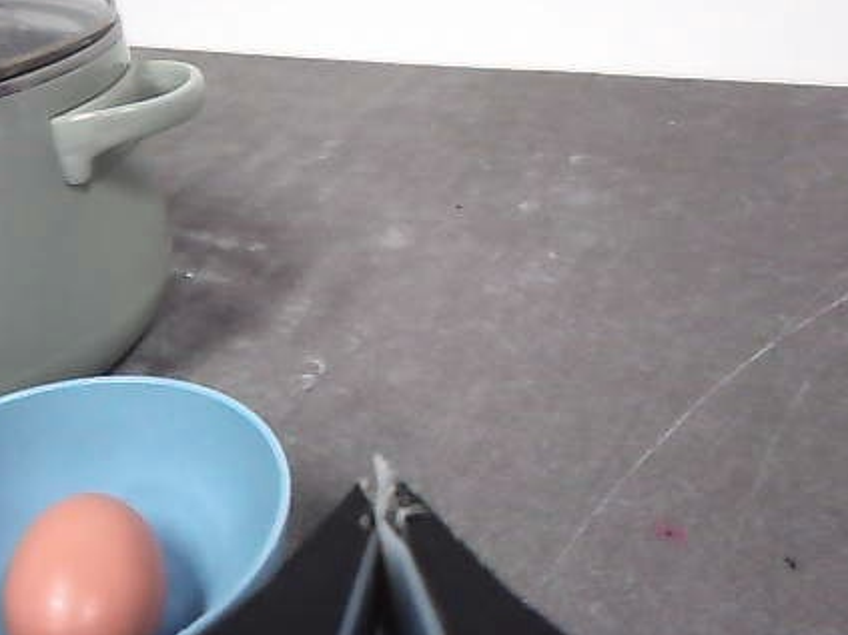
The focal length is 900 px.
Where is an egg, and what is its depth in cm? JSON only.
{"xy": [83, 591], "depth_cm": 23.9}
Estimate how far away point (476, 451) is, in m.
0.340
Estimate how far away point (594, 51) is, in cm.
74.1
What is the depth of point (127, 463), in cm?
28.9
